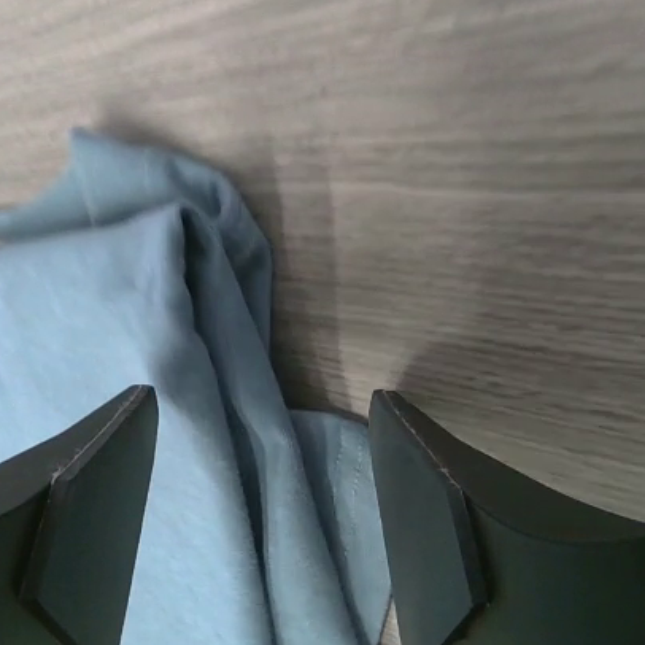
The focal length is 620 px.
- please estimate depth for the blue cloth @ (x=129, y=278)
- 17.2cm
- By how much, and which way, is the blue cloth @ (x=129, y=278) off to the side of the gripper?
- 3.6cm to the left
